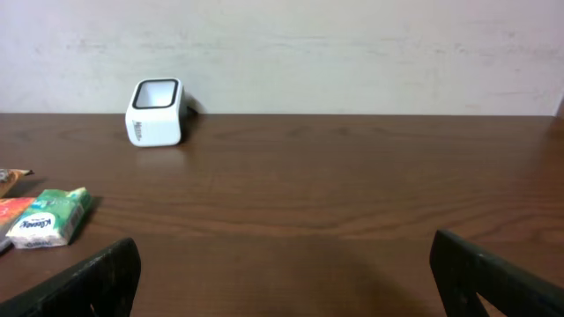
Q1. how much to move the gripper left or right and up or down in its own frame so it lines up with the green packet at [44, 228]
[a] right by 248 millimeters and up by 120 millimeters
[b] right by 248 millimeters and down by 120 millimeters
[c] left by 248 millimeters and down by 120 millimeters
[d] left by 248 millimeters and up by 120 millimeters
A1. [c]

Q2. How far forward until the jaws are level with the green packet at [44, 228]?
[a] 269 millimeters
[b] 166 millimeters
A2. [b]

